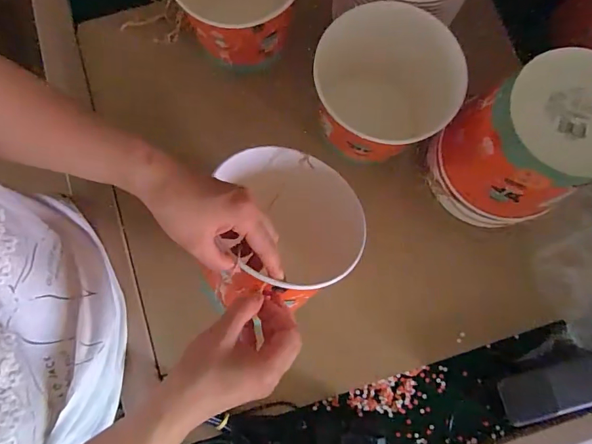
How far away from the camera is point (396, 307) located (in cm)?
55.4

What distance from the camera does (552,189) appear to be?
1.381ft

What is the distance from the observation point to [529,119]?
40.0cm

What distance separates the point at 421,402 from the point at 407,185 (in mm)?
276

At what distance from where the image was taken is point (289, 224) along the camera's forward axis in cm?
46.5

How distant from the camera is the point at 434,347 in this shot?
0.538 metres

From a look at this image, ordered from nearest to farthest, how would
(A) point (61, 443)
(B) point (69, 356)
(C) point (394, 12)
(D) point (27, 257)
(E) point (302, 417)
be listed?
(D) point (27, 257) < (B) point (69, 356) < (A) point (61, 443) < (C) point (394, 12) < (E) point (302, 417)

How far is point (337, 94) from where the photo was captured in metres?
0.574

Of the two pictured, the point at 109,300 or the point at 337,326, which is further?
the point at 337,326

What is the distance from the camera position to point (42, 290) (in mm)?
306

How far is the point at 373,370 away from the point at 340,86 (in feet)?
1.222

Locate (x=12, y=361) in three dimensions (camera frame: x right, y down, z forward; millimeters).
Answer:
(-182, 89, 265)

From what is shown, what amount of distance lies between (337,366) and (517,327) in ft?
0.745

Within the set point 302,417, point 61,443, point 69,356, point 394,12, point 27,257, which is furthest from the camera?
point 302,417

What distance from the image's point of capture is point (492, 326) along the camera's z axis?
53.4 cm

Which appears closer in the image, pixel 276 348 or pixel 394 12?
pixel 276 348

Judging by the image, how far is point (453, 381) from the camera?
21.20 inches

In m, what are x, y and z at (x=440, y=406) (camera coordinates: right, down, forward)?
(0.179, 0.230, 0.536)

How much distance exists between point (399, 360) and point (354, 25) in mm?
408

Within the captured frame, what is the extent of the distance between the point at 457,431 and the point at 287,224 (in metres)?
0.335

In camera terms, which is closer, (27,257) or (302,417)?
(27,257)

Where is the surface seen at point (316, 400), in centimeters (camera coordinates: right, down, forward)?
(2.5, 22.1, 52.7)

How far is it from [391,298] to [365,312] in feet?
0.129
